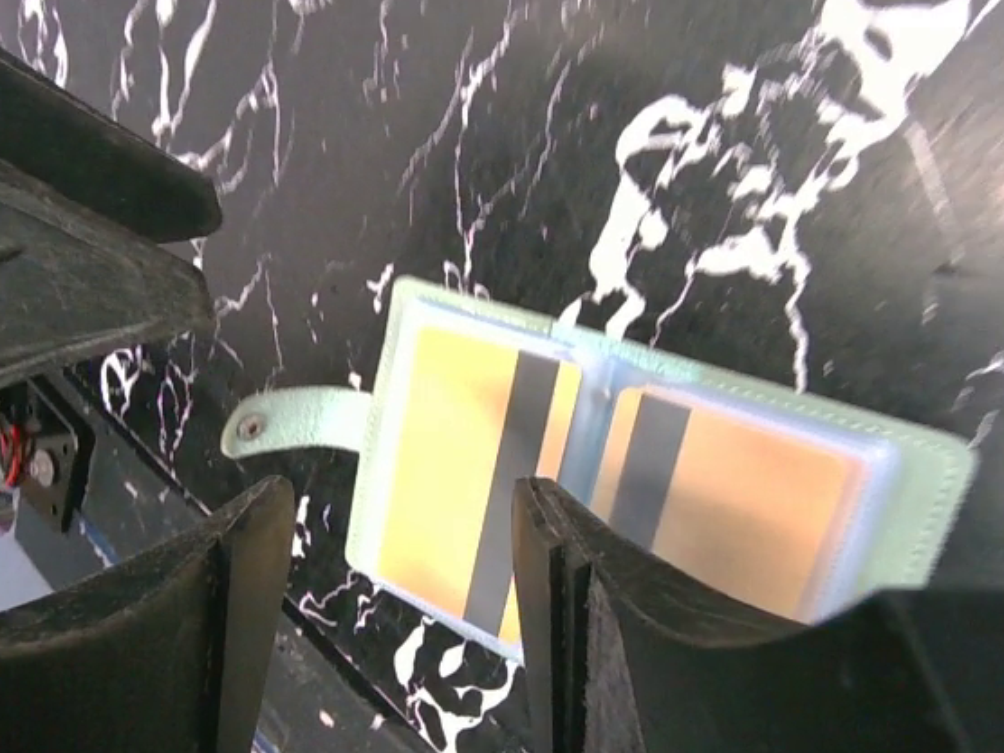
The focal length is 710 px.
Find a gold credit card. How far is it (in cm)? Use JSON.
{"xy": [488, 410], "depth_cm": 20.6}
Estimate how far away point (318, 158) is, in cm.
24.5
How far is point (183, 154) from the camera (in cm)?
28.9
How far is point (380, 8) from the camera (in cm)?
22.2
